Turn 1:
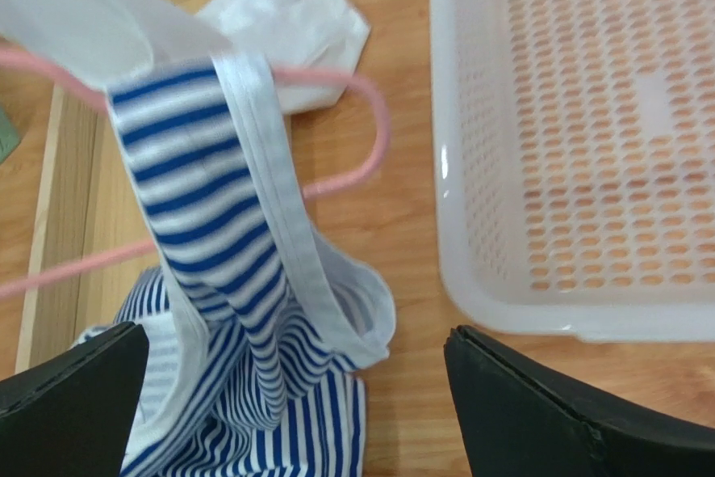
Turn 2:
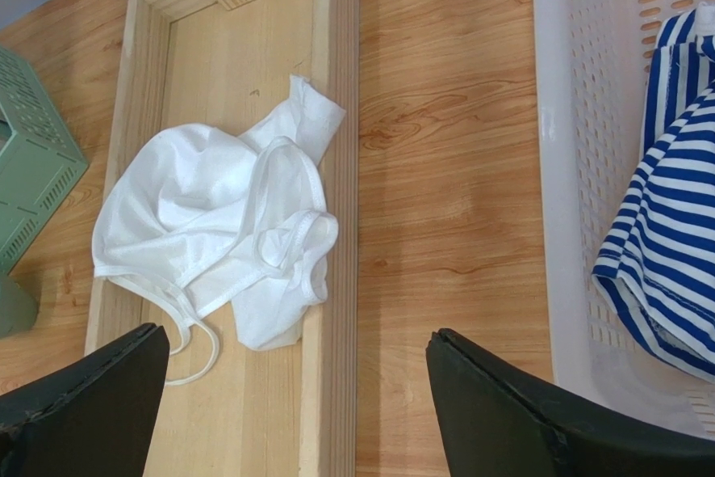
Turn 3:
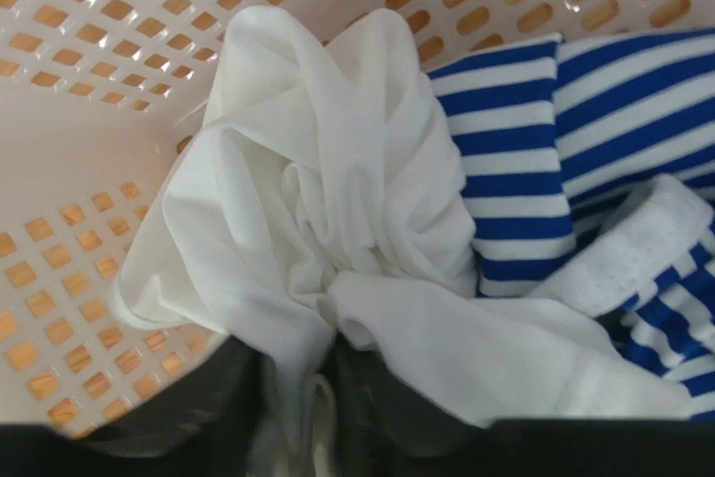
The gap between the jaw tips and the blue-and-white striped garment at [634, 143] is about 9.3cm.
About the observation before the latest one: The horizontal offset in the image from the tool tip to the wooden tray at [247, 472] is 3.6cm to the left.
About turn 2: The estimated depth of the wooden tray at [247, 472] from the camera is 39.7cm.
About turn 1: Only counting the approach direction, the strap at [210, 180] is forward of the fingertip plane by 2.6cm.
